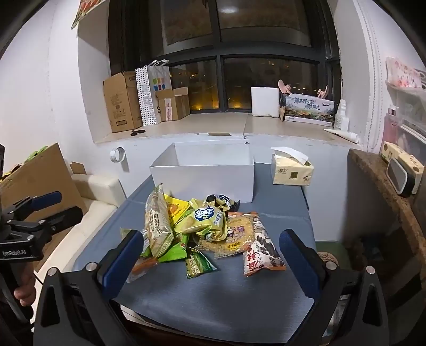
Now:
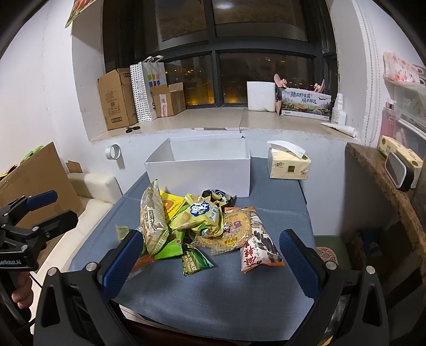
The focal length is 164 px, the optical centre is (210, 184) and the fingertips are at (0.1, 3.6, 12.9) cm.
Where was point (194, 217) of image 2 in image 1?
[198, 222]
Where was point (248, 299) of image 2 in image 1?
[249, 302]
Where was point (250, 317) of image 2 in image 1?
[251, 319]
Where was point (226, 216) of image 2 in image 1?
[230, 221]
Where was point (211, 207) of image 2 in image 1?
[215, 212]
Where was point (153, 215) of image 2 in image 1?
[158, 219]
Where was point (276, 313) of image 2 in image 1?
[277, 315]
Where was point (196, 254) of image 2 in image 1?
[200, 258]
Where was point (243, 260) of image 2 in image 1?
[246, 264]
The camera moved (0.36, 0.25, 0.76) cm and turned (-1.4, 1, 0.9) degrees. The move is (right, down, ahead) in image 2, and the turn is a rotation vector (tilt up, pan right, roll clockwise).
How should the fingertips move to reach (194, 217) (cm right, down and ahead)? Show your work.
Match in image 1: (198, 222)
Lens distortion: small
Corrected for the turn = (198, 222) rotated by (1.4, -1, -0.9) degrees = (196, 218)
Parallax in x = 196 - 194 = 2 px, too small to triangulate
Depth ~ 28.9 cm
Right of the camera ~ -2.8 cm
Down from the camera ~ 6.0 cm
Offset = (right, down, depth) - fingertips = (-2.8, 6.0, 28.9) - (0.1, 3.6, 12.9) = (-2.9, 2.4, 16.0) cm
Between the fingers? no
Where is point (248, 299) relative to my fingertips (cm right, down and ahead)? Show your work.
Match in image 1: (249, 302)
Lens distortion: too large to triangulate
Depth ~ 22.6 cm
Right of the camera ~ 6.5 cm
Down from the camera ~ 19.9 cm
Offset = (right, down, depth) - fingertips = (6.5, 19.9, 22.6) - (0.1, 3.6, 12.9) = (6.4, 16.3, 9.7) cm
Between the fingers? no
